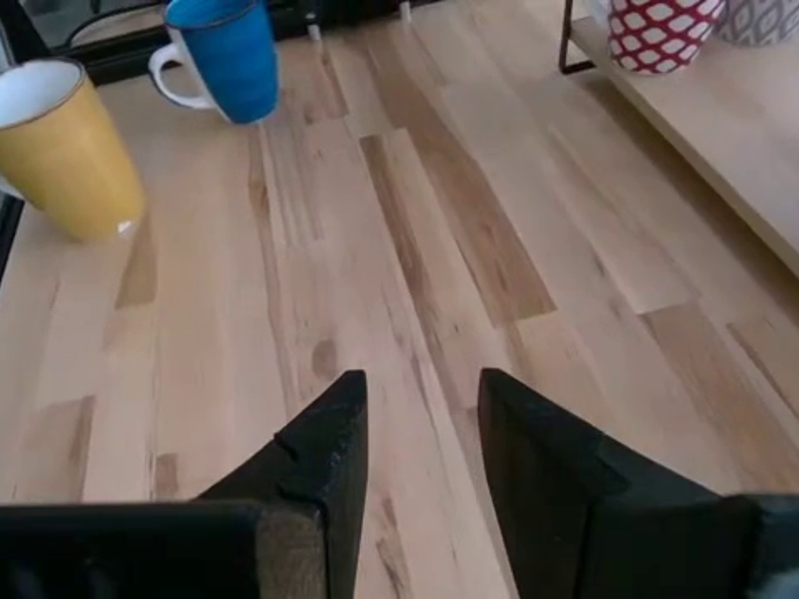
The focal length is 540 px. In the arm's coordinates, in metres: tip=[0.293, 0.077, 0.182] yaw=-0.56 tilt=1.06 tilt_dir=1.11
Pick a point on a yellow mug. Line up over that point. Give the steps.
Yellow mug: at (27, 133)
Spot straight below the gripper: (467, 595)
Error right in the image ~ -0.262 m
Error up in the image ~ 0.263 m
Image right, in the arm's axes = (cos(yaw), sin(yaw)) = (cos(-0.56), sin(-0.56)) = (0.847, -0.531)
Image up, in the arm's axes = (-sin(yaw), cos(yaw)) = (0.531, 0.847)
Move = error right * image right + error up * image up = -0.262 * (0.847, -0.531) + 0.263 * (0.531, 0.847) = (-0.082, 0.362) m
Target = tip + move = (0.293, 0.077) + (-0.082, 0.362) = (0.211, 0.439) m
Distance to move = sqrt((-0.082)**2 + 0.362**2) = 0.371 m
Lined up before the move (within 0.02 m)? 0.371 >= 0.02, so no
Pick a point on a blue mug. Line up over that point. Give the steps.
Blue mug: at (223, 49)
Spot straight below the gripper: (467, 595)
Error right in the image ~ -0.159 m
Error up in the image ~ 0.402 m
Image right, in the arm's axes = (cos(yaw), sin(yaw)) = (cos(-0.56), sin(-0.56)) = (0.847, -0.531)
Image up, in the arm's axes = (-sin(yaw), cos(yaw)) = (0.531, 0.847)
Move = error right * image right + error up * image up = -0.159 * (0.847, -0.531) + 0.402 * (0.531, 0.847) = (0.079, 0.425) m
Target = tip + move = (0.293, 0.077) + (0.079, 0.425) = (0.372, 0.502) m
Distance to move = sqrt(0.079**2 + 0.425**2) = 0.432 m
Lined up before the move (within 0.02 m)? 0.432 >= 0.02, so no
